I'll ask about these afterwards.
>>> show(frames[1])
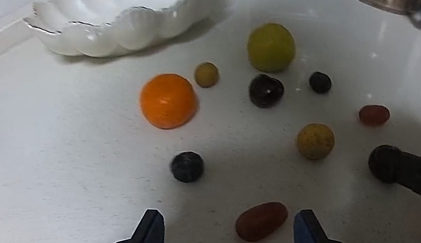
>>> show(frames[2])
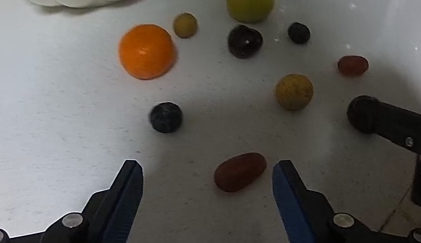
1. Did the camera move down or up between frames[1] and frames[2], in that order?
Down
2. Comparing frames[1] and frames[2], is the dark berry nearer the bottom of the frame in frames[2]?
No
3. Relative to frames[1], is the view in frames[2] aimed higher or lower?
Lower
